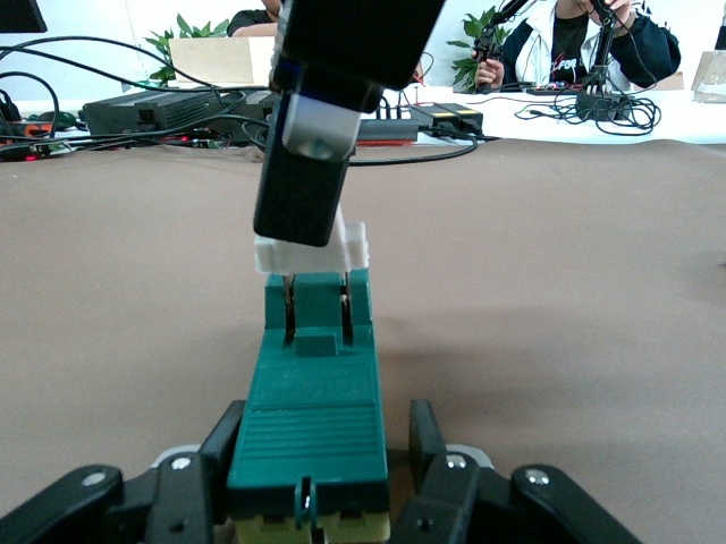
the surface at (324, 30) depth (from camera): 11.0 cm
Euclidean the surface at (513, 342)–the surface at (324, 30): 16.3 cm
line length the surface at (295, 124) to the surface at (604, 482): 15.3 cm
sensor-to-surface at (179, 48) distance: 104.1 cm
